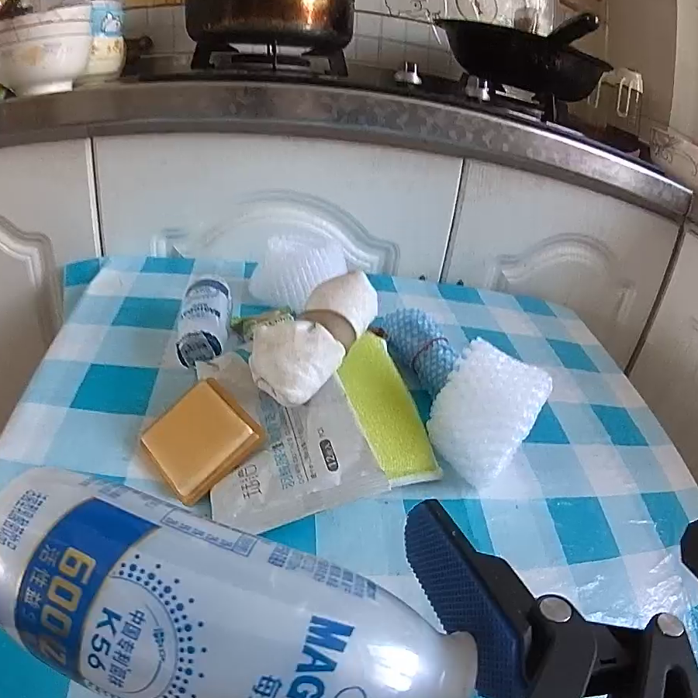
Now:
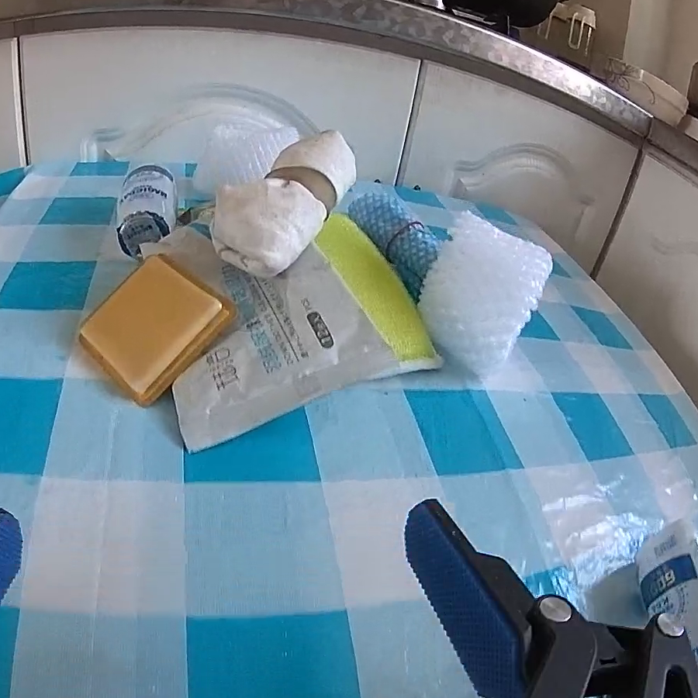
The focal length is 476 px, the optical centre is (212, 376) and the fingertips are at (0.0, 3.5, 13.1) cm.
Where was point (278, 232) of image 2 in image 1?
[300, 373]
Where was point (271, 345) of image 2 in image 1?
[288, 465]
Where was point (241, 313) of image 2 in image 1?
[269, 435]
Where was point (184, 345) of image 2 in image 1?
[221, 460]
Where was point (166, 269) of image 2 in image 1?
[212, 394]
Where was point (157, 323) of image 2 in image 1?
[201, 440]
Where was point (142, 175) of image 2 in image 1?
[200, 291]
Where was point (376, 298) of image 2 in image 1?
[384, 423]
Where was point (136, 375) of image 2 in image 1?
[182, 481]
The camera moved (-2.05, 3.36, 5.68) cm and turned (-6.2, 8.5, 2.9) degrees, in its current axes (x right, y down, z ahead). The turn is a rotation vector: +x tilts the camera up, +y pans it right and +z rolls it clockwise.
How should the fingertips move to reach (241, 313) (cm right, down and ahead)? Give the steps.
Same point in image 1: (269, 435)
Lens distortion: small
Without the rotation = (269, 435) rotated by (6.2, -8.5, -2.9) degrees = (199, 382)
Disparity in y = 382 - 313 = 69 px
Pixels from centre = 382 - 376 = 6 px
Depth = (focal length * move down - pixels from centre * move ahead) / disparity = (476 * 3.36 - 6 * 5.68) / 69 = (1599.36 - 34.08) / 69 = 1565.28 / 69 = 22.7 cm
Right of the camera = (x - centre x) * depth / focal length = (241 - 212) * 22.7 / 476 = 1.4 cm
Down from the camera = (y - centre y) * depth / focal length = (313 - 376) * 22.7 / 476 = -3.0 cm
Offset = (right, down, depth) - fingertips = (1.4, -3.0, 22.7) - (0.0, 3.5, 13.1) = (1.4, -6.5, 9.6) cm
Between the fingers? no
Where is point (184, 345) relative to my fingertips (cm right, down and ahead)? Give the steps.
Same point in image 1: (221, 460)
Lens distortion: small
Without the rotation = (221, 460) rotated by (6.2, -8.5, -2.9) degrees = (153, 409)
Disparity in y = 409 - 345 = 64 px
Pixels from centre = 409 - 376 = 33 px
Depth = (focal length * move down - pixels from centre * move ahead) / disparity = (476 * 3.36 - 33 * 5.68) / 64 = (1599.36 - 187.44) / 64 = 1411.92 / 64 = 22.1 cm
Right of the camera = (x - centre x) * depth / focal length = (184 - 212) * 22.1 / 476 = -1.3 cm
Down from the camera = (y - centre y) * depth / focal length = (345 - 376) * 22.1 / 476 = -1.4 cm
Offset = (right, down, depth) - fingertips = (-1.3, -1.4, 22.1) - (0.0, 3.5, 13.1) = (-1.3, -4.9, 9.0) cm
Between the fingers? no
